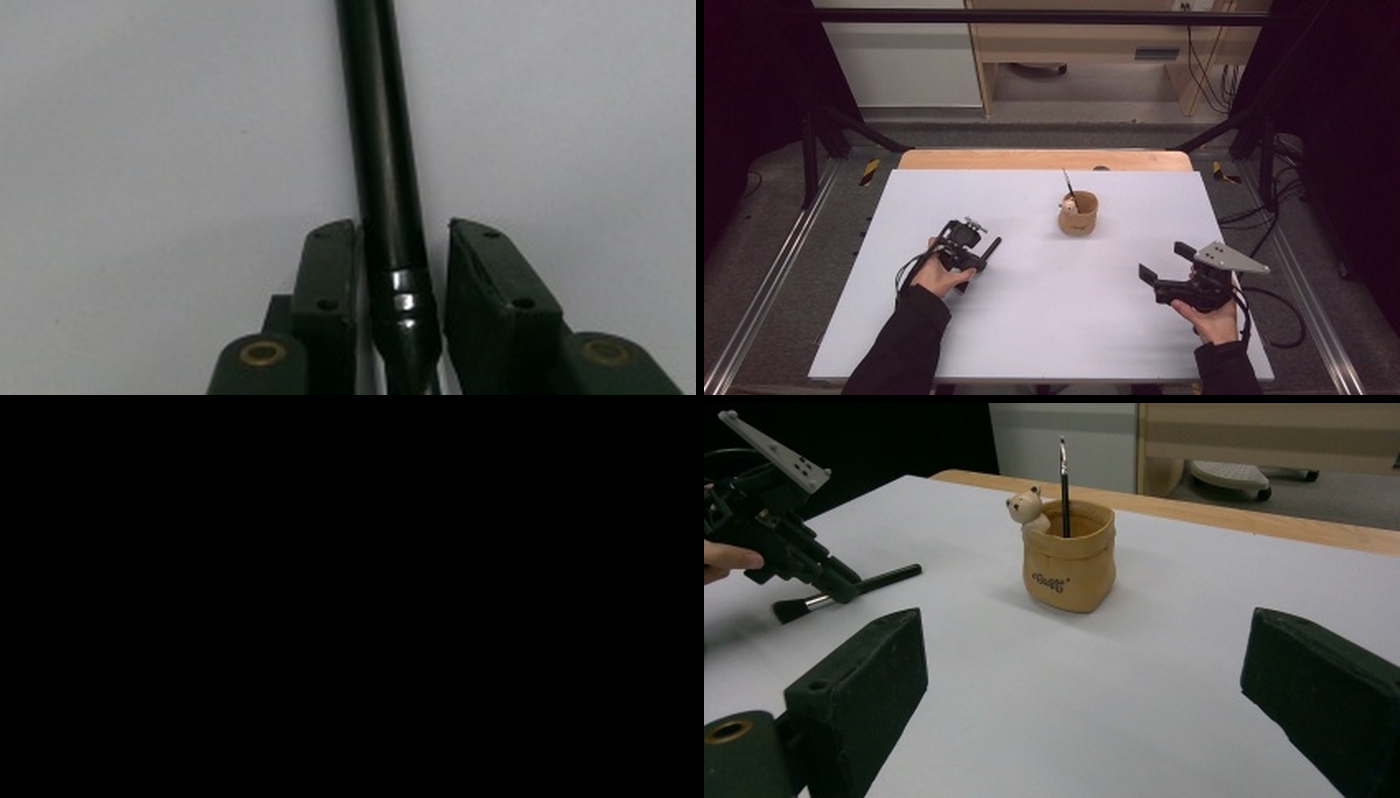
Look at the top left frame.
- Depth of the makeup brush at (385,187) from the viewer (inches)? Format: JSON
- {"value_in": 3.6}
- What is the distance between the camera and pixel (121,331) (inches)? Format: JSON
- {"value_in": 4.3}
- depth of pixel (121,199)
Answer in inches. Format: JSON
- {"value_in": 4.4}
- How much distance separates the camera from pixel (361,360) (inches)? Format: JSON
- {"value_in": 3.7}
- Between the makeup brush at (385,187) and pixel (441,165), how far is it (inches)? Format: JSON
- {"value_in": 1.0}
- how far between pixel (171,185) and pixel (361,360)
Answer in inches. Format: JSON
- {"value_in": 2.1}
